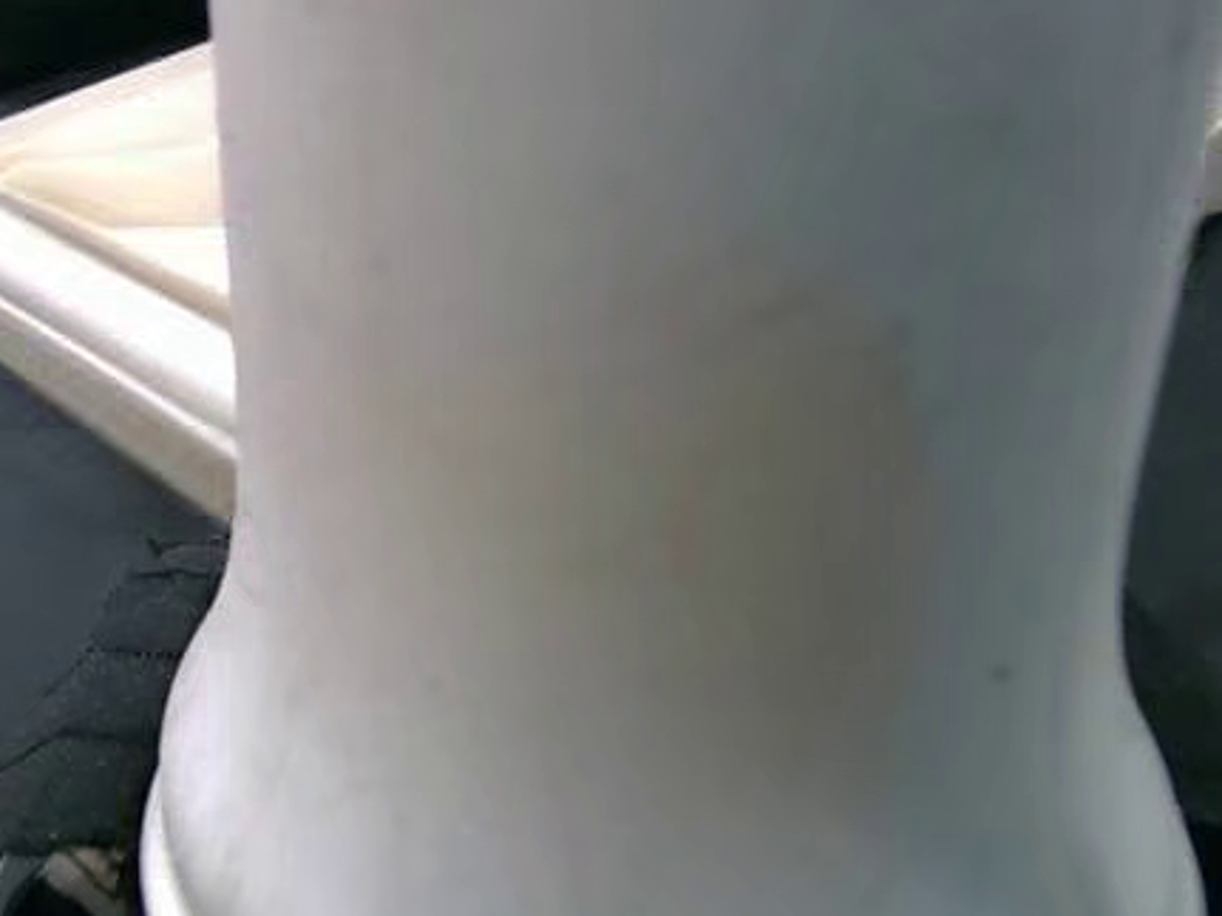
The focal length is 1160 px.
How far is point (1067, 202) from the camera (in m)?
0.05
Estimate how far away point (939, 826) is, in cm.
5.9
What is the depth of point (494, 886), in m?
0.06
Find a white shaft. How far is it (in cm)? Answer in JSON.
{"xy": [715, 112], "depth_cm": 4.8}
